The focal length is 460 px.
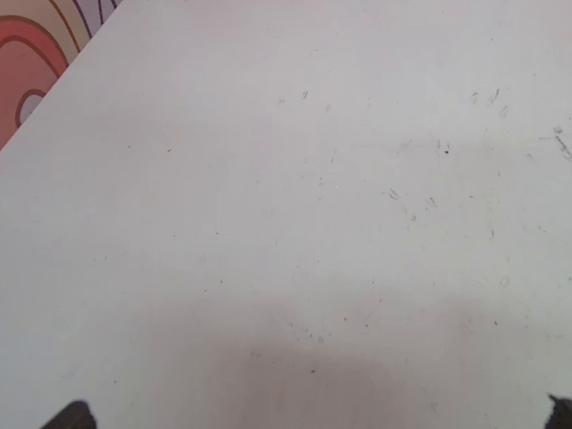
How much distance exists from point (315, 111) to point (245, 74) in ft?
0.189

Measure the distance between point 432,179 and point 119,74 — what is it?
212 millimetres

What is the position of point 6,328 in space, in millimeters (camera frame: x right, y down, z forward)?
(-118, 44, 212)

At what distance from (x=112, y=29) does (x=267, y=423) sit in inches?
11.20

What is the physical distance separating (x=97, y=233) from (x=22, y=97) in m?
0.197

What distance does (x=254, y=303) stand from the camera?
0.198 meters

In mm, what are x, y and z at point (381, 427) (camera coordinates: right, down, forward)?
(33, 67, 163)

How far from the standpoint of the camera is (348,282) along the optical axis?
195 mm

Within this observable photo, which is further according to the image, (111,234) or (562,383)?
(111,234)

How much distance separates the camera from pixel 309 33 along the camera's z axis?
29.9cm

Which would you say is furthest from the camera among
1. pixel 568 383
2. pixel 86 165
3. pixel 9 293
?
pixel 86 165

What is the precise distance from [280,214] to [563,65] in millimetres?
179

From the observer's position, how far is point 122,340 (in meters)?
0.199

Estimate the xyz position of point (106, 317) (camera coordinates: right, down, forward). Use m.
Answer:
(-0.075, 0.039, 0.206)

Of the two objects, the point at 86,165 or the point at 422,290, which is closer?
the point at 422,290

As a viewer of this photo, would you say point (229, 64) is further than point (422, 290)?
Yes

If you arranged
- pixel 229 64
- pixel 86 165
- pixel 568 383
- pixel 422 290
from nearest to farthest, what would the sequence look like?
pixel 568 383, pixel 422 290, pixel 86 165, pixel 229 64

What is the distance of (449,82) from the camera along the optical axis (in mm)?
251

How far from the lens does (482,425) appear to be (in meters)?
0.158

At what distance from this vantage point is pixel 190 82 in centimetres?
28.9

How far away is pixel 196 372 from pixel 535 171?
17.0 cm

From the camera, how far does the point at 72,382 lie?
0.193 meters

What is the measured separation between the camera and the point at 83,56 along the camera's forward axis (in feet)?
1.062
